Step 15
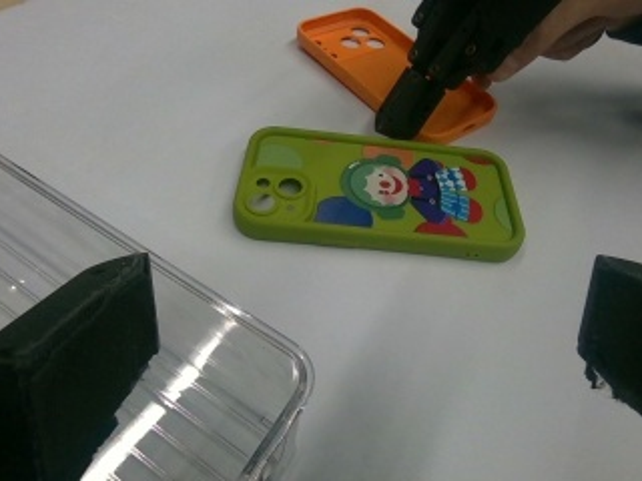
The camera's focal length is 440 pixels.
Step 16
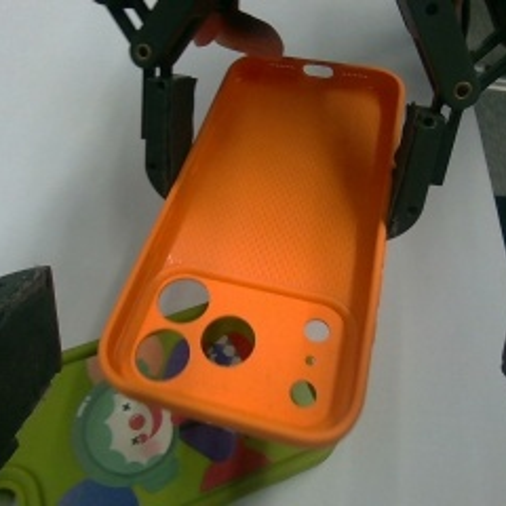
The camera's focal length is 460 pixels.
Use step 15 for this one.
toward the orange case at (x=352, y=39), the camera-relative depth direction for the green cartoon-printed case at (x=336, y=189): farther
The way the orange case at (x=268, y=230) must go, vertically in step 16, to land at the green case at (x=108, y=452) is down.
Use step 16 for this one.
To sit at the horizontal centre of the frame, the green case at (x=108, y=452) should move right.
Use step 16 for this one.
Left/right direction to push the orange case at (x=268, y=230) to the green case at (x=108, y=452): left.
